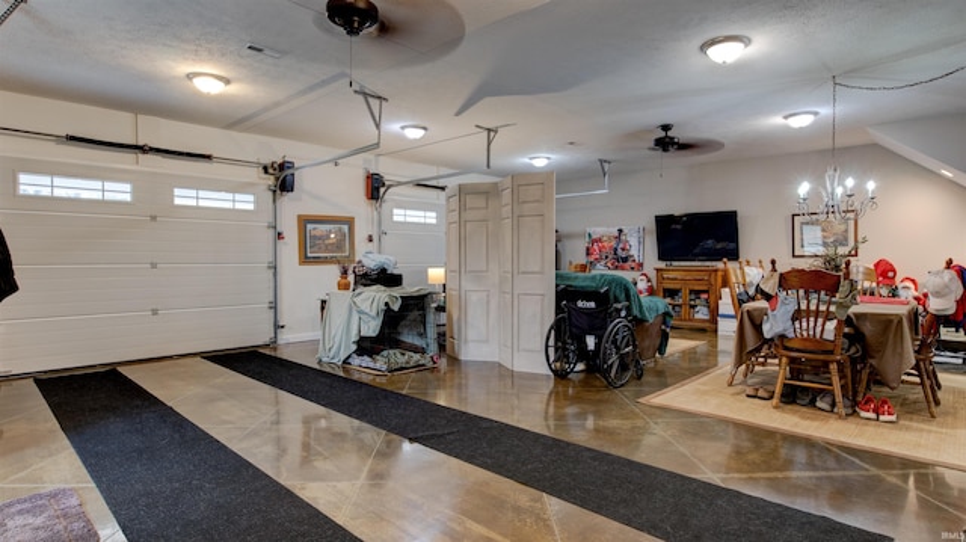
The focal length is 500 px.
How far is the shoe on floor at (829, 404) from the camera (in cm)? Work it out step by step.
Opposite edges: (815, 397), (854, 410)
True size ≈ 32.4 cm
Size in pixels = √((854 − 815)² + (410 − 397)²) = 41 px
Distance = focal length × true size ÷ size in pixels = 500 × 32.4 ÷ 41 = 395.1 cm
